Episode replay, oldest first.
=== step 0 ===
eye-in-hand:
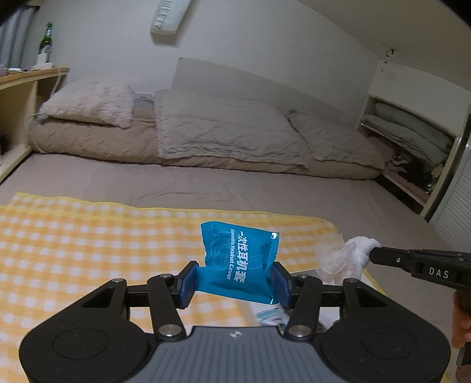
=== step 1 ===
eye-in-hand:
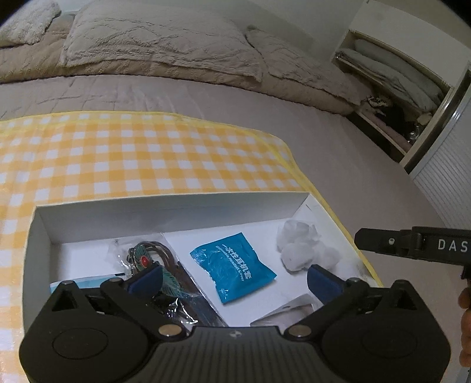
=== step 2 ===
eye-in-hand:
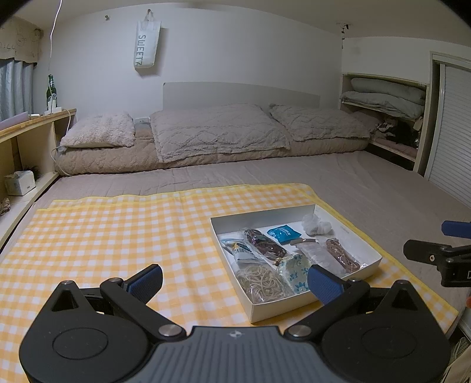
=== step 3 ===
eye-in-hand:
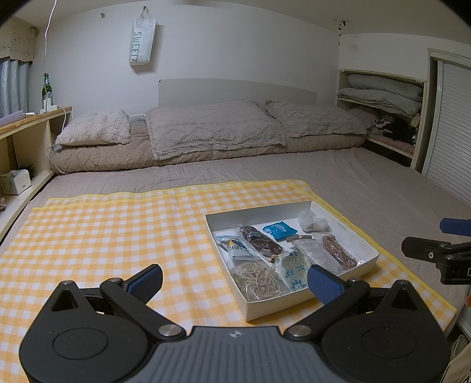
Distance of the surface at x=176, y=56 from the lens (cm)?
approximately 101 centimetres
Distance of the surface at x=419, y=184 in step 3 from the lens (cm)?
approximately 85 centimetres
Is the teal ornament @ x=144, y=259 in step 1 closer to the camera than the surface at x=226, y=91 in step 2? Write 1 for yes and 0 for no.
1
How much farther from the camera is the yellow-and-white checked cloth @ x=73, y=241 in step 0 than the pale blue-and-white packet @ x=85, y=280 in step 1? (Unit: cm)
22 centimetres
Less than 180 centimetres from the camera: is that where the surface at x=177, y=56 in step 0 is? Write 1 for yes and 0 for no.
1
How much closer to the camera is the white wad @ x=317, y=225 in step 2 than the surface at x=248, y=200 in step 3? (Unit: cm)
15 centimetres
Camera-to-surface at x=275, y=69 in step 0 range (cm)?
approximately 102 centimetres
